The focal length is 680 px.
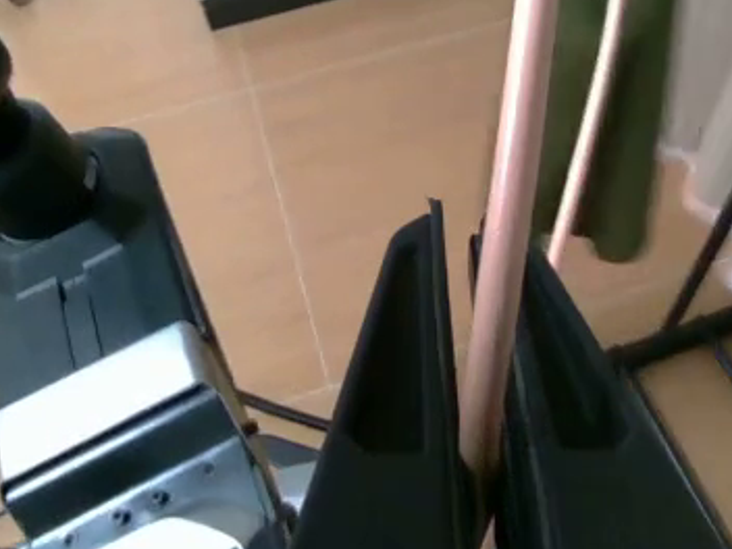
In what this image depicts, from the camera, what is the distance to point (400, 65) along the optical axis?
5.617 feet

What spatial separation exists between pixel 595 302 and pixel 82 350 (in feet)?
3.374

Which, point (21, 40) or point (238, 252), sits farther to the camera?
point (21, 40)

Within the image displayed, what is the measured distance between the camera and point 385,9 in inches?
72.53

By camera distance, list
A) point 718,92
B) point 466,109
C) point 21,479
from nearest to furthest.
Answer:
point 21,479 → point 718,92 → point 466,109

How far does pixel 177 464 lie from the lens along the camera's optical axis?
1.452 feet

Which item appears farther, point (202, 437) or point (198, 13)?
point (198, 13)

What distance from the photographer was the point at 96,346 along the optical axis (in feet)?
1.543

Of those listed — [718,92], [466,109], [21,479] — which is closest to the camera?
[21,479]

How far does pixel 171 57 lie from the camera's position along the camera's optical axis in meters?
1.882

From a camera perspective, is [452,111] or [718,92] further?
[452,111]

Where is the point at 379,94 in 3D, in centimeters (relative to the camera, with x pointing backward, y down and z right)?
(-166.5, -44.3, 3.6)

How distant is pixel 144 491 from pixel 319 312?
90.6 centimetres

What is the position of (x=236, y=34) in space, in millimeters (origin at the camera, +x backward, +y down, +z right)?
(-1890, -665, -356)

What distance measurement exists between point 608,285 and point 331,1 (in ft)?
3.789

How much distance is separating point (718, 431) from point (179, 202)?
120.0 centimetres

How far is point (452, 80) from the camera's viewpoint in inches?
65.07

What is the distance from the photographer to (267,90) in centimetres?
174.2

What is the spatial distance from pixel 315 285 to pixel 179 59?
882 mm

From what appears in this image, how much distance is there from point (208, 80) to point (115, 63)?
30.7cm

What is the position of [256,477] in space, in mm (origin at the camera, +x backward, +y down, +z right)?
(-433, 129, -68)

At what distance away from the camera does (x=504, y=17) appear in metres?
1.744

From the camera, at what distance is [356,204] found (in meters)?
1.479
